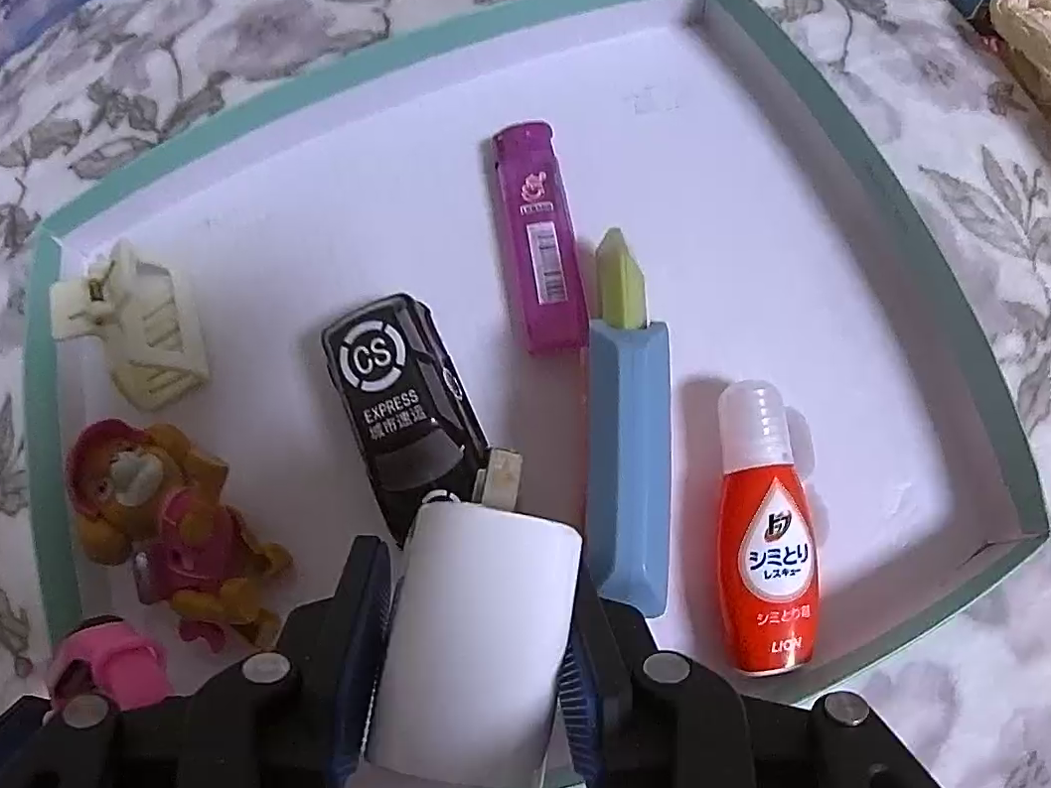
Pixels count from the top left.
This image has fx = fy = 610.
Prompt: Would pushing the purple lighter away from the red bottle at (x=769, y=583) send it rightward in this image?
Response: no

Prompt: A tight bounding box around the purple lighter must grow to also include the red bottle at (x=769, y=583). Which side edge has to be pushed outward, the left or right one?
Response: right

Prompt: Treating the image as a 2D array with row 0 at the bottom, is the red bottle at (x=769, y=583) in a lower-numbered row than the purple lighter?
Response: yes

